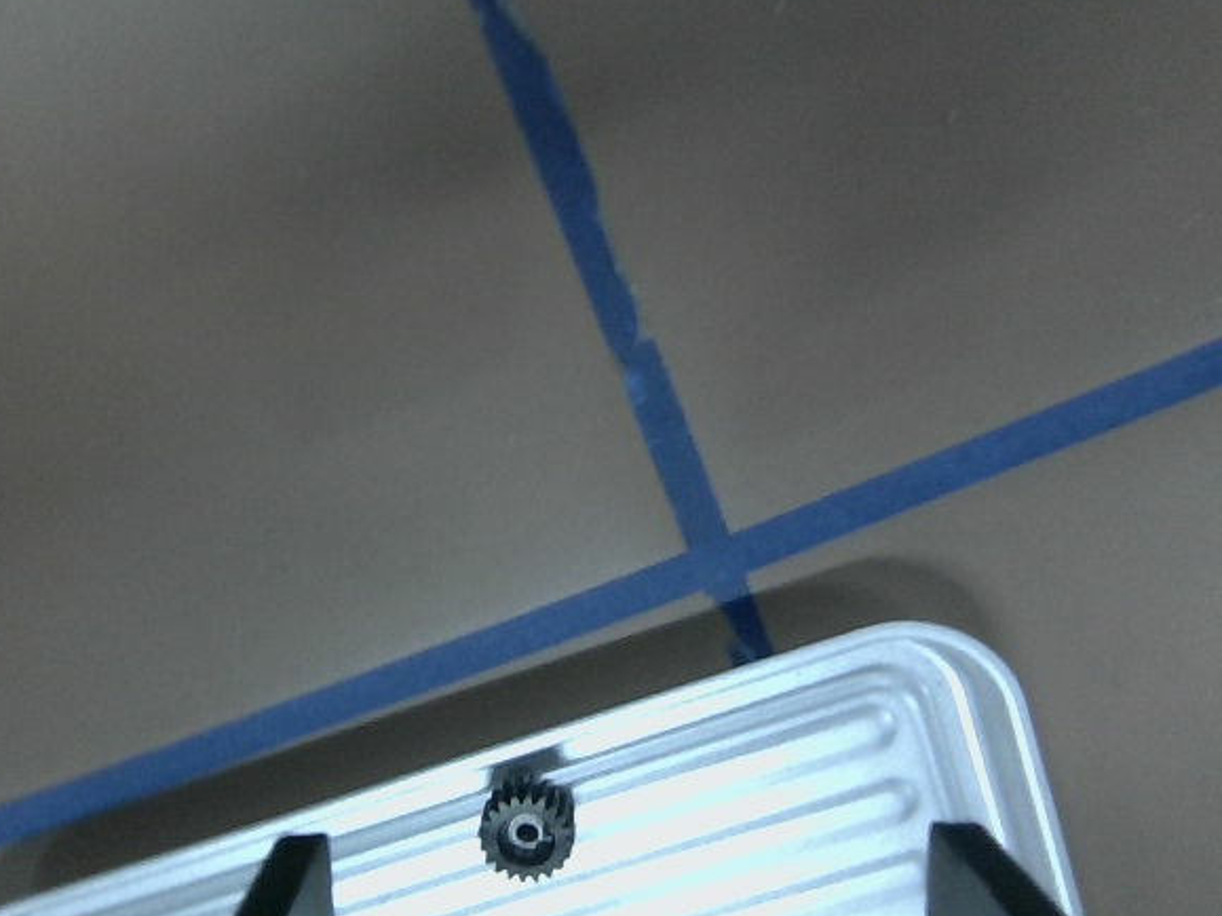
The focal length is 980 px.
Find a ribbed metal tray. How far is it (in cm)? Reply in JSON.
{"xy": [760, 803], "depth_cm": 23.0}
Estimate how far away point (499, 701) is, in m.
0.227
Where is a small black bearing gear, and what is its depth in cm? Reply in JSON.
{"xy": [530, 813], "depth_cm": 21.9}
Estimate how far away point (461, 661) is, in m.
0.225
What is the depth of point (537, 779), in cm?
22.8
